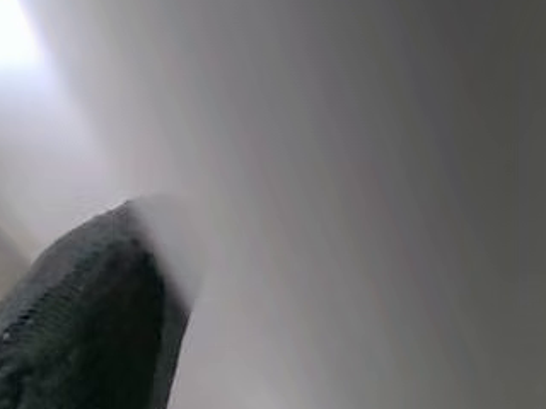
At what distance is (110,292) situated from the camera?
0.08 m

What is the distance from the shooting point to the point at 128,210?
89mm

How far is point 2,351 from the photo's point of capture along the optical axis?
0.227 feet

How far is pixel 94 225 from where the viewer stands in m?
0.09

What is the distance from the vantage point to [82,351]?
78mm

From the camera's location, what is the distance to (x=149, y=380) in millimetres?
90

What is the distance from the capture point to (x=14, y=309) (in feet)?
0.24

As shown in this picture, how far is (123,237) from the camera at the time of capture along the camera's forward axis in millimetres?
85
